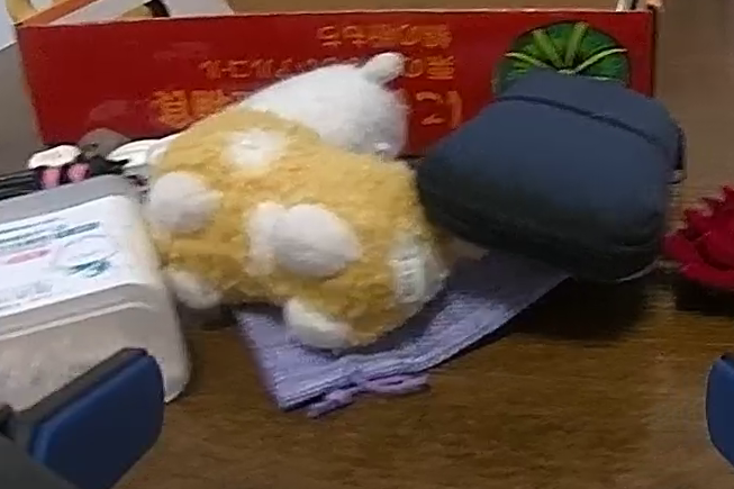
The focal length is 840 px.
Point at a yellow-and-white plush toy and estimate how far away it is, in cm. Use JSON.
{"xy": [301, 214], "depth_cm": 22.5}
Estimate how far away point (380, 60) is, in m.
0.318
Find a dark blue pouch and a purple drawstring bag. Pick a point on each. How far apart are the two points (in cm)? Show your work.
Dark blue pouch: at (554, 192), depth ≈ 22.4 cm
Purple drawstring bag: at (340, 371), depth ≈ 23.7 cm
Gap across the image ≈ 8.0 cm
Depth gap = 23.7 − 22.4 = 1.3 cm
Distance = √(gap across the image² + depth gap²) = √(8.0² + 1.3²) = 8.1 cm
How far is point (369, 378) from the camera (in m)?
0.237
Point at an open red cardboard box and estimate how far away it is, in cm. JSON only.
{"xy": [343, 27], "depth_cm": 36.7}
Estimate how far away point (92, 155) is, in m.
0.404
